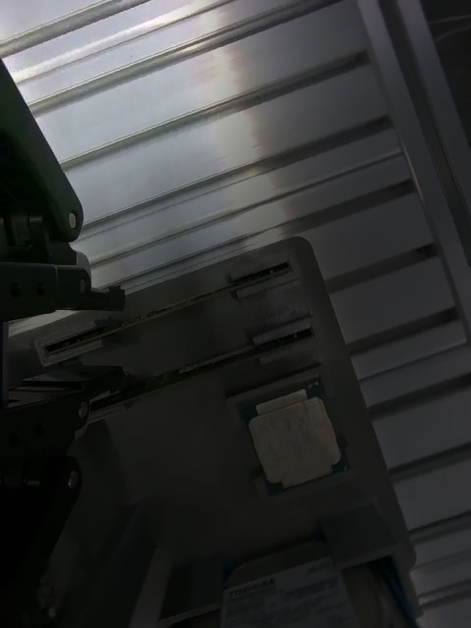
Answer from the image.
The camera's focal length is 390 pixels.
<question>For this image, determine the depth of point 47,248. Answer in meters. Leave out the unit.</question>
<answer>0.095</answer>
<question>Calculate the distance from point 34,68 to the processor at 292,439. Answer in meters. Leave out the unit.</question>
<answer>0.264</answer>
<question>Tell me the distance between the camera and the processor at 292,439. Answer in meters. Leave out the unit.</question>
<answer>0.209</answer>
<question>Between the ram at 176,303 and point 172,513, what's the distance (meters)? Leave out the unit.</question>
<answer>0.124</answer>
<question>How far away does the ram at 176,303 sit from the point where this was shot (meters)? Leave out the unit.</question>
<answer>0.222</answer>
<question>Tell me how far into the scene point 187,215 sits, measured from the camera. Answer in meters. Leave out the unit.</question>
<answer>0.230</answer>
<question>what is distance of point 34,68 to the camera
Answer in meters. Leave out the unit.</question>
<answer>0.230</answer>
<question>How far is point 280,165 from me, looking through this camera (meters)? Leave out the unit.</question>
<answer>0.229</answer>
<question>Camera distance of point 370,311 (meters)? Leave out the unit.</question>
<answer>0.227</answer>
